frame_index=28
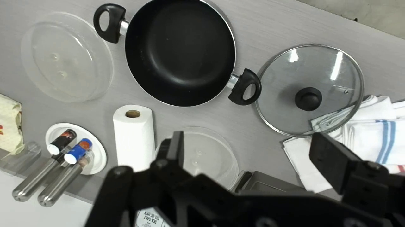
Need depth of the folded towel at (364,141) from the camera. 59.0 centimeters.
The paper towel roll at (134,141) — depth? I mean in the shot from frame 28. Somewhere near 67.1 centimeters.
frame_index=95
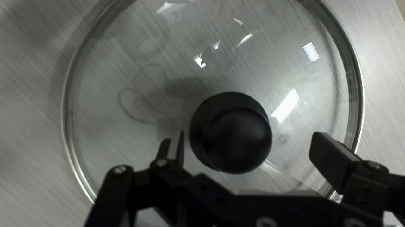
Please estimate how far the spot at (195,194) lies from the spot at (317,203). Roughly 4.9 centimeters in a straight line.
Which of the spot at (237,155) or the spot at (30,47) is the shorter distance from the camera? The nearer one is the spot at (237,155).
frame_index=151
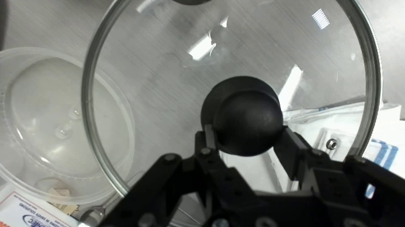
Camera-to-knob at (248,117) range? Roughly 15.1 centimeters.
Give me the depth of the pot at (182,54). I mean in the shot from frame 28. It's roughly 59.2 centimeters from the lens.
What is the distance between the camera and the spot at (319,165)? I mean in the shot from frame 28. 14.9 centimeters from the camera.
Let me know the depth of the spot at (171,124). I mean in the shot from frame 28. About 72.7 centimeters.
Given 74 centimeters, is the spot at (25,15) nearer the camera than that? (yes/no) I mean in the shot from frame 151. Yes.
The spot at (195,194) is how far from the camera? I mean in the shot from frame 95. That's 8.8 centimeters.
